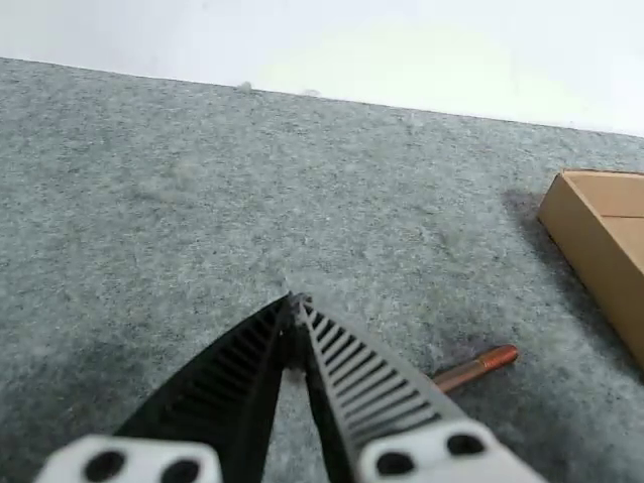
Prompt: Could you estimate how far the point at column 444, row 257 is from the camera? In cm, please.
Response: Around 29.7 cm.

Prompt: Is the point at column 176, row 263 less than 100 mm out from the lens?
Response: No.

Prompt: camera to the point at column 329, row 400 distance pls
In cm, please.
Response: I'd estimate 9.1 cm.

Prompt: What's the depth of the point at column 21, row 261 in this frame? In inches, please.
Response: Around 9.6 in.

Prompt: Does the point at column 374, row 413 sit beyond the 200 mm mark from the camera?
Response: No.

